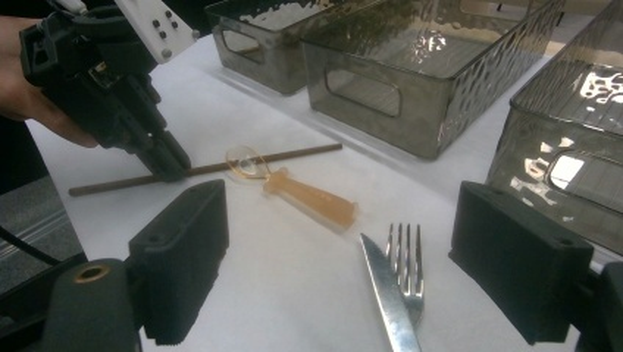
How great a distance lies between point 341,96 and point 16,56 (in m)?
0.239

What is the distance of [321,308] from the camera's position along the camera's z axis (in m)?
0.192

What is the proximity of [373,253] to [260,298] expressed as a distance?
7.8cm

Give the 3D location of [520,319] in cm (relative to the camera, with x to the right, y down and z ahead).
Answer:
(5.0, 3.4, 7.5)

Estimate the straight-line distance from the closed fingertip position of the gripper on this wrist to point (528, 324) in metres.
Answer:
0.063

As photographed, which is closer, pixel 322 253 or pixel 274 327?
pixel 274 327

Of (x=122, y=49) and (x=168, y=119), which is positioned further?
(x=168, y=119)

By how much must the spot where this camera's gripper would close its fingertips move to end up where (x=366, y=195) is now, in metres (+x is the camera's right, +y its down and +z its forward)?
(0.035, 0.006, 0.140)

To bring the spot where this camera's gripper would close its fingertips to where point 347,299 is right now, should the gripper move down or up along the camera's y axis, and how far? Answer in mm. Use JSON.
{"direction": "down", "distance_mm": 67}

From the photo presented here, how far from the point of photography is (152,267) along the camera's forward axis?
2.39 inches

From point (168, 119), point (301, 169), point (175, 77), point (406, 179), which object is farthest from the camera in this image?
point (175, 77)

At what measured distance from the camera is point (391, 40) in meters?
0.407

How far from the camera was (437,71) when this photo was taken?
37.7 centimetres

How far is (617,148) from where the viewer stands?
16.1 centimetres

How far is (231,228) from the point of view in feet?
0.801

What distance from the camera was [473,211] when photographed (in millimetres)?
90

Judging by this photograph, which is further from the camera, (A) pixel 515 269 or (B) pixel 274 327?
(B) pixel 274 327

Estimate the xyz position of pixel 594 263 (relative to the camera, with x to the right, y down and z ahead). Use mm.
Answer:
(172, 52, 192)

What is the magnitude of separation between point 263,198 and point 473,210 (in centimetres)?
19.2

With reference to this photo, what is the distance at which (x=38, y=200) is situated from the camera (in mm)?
1266

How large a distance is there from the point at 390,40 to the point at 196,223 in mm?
401

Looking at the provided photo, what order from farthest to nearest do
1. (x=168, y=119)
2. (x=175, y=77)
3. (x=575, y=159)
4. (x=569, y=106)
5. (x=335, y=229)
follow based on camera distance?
(x=175, y=77) > (x=168, y=119) > (x=569, y=106) > (x=335, y=229) > (x=575, y=159)

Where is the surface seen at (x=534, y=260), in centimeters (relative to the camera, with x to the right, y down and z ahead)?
(4.9, 1.8, 7.0)

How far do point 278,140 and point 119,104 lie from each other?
0.457ft

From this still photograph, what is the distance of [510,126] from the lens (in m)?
0.194

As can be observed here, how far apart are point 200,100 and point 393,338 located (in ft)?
1.111

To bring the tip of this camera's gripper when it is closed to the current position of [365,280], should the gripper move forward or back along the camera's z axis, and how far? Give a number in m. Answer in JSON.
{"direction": "forward", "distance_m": 0.089}
